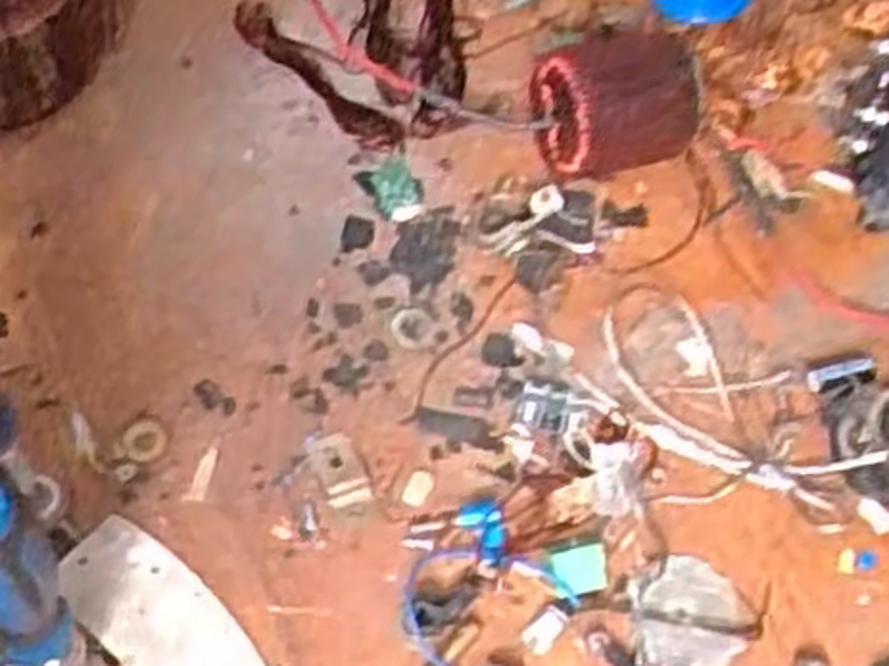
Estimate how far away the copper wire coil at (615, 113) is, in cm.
62.0
